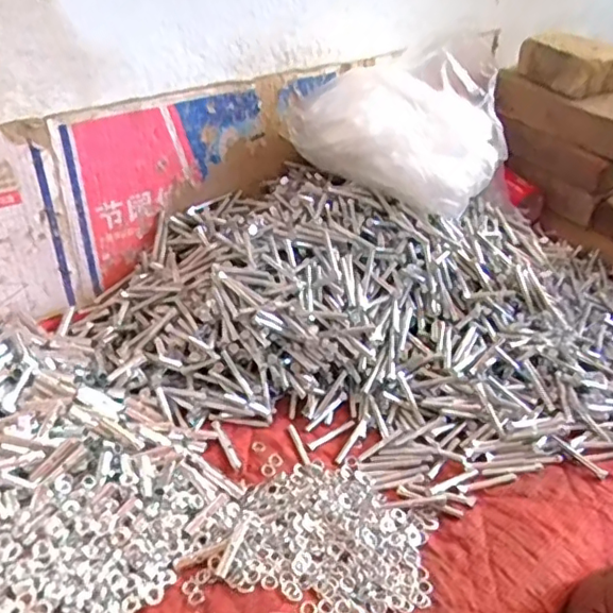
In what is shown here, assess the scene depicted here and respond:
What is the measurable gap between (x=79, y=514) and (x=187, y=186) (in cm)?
36.3

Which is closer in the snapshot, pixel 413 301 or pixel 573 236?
pixel 413 301

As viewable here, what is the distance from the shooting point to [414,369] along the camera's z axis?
63.6cm

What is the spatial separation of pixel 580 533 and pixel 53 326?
525 millimetres

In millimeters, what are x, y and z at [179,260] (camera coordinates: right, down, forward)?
(-139, -50, 672)

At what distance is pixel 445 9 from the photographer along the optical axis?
0.800m

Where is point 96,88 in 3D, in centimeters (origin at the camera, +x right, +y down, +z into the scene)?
(-19.8, -20.5, 58.0)

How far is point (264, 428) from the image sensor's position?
589 mm

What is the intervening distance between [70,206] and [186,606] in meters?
0.385

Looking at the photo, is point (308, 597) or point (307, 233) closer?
point (308, 597)

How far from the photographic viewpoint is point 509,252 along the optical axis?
27.73 inches

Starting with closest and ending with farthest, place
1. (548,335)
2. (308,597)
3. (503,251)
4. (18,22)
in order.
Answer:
(308,597) → (18,22) → (548,335) → (503,251)

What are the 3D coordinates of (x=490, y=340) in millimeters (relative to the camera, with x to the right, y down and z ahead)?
(194, 36, 644)

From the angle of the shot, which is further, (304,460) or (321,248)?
(321,248)

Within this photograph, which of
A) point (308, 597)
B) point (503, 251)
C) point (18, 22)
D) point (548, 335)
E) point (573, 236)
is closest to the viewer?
point (308, 597)

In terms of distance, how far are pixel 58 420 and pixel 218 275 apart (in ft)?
0.644

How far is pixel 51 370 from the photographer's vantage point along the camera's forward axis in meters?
0.575

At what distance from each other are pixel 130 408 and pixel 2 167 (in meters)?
0.246

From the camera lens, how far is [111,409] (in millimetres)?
565

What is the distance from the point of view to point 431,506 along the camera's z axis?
0.522 meters

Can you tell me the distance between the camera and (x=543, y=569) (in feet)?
1.545

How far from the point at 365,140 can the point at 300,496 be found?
363 mm

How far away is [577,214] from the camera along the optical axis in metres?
0.840
